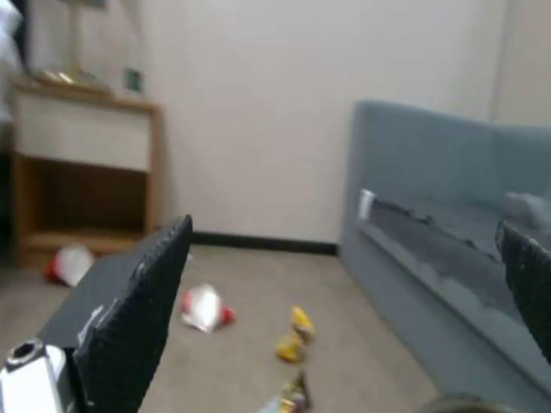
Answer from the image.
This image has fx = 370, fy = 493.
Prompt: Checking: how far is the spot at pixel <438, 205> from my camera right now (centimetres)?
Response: 125.4 centimetres.

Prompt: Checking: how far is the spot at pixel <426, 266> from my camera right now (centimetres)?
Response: 93.2 centimetres.

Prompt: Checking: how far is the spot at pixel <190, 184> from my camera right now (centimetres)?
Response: 148.7 centimetres.

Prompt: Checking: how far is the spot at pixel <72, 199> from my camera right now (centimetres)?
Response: 133.6 centimetres.

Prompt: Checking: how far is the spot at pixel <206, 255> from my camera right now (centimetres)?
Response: 144.3 centimetres.

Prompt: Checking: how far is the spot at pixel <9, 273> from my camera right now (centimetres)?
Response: 108.6 centimetres.

